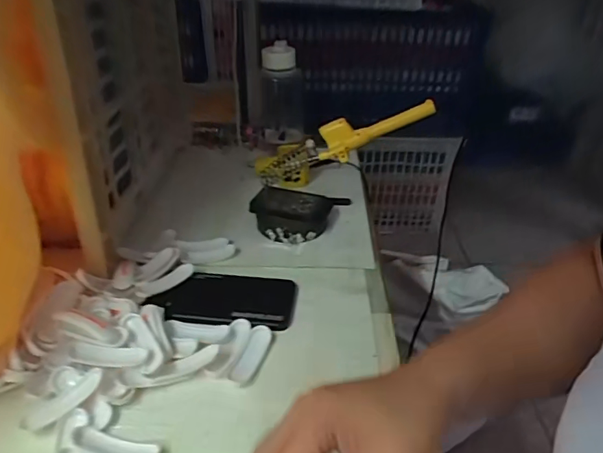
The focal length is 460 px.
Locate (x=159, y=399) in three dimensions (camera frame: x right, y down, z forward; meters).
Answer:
(-0.124, 0.151, 0.402)

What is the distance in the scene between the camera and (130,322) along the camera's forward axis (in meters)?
0.447

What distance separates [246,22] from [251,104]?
13.5cm

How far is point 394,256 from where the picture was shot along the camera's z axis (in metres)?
0.938

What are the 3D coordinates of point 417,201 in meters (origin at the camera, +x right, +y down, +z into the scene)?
(0.420, -0.091, 1.673)

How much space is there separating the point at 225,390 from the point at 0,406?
0.614ft

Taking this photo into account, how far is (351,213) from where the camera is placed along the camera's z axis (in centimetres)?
67.4

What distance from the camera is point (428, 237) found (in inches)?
68.55

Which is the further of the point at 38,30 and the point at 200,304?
the point at 200,304

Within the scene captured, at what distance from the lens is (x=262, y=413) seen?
400mm

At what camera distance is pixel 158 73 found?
2.363 feet

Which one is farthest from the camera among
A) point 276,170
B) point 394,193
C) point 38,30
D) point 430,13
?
point 394,193

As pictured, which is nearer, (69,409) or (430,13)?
(69,409)

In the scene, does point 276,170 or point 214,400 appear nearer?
point 214,400

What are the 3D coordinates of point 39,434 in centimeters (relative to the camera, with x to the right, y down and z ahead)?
(-21.1, 16.8, 37.2)

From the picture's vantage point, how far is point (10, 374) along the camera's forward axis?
0.389 metres

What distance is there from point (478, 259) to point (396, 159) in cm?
82.2

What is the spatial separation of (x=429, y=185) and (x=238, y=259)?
1195 mm

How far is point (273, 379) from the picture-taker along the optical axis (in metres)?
0.427

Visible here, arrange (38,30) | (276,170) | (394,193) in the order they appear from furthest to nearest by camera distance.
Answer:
1. (394,193)
2. (276,170)
3. (38,30)

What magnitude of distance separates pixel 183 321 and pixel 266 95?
43.5 cm

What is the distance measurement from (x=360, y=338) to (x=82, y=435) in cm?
26.6

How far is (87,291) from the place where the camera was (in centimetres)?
47.4
